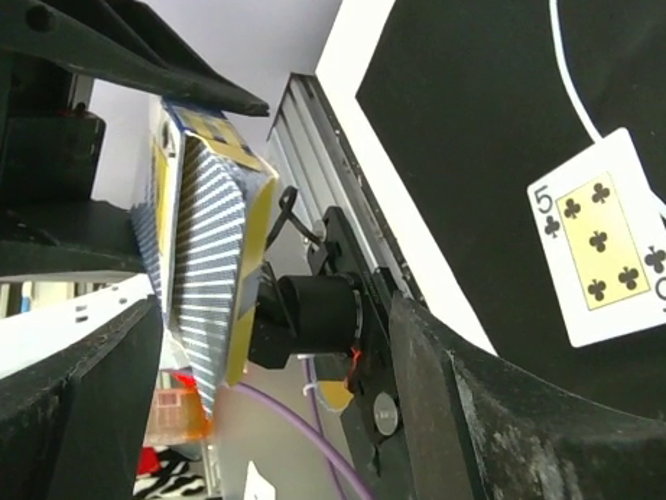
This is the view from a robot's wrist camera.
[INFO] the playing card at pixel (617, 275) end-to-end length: 9 cm
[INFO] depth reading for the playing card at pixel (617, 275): 26 cm
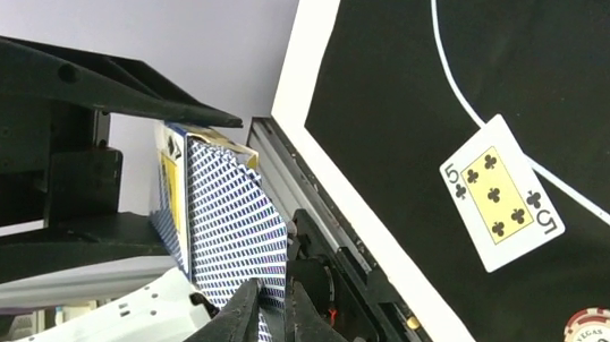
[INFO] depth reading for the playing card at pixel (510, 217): 28 cm
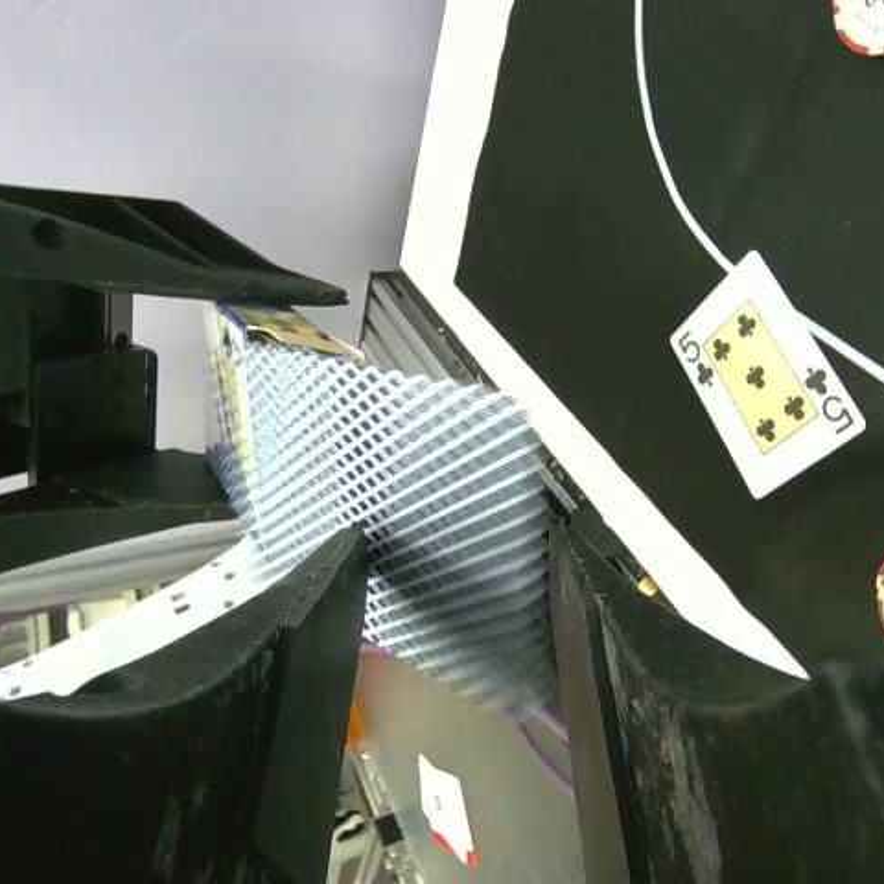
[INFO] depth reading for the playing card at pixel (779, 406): 30 cm
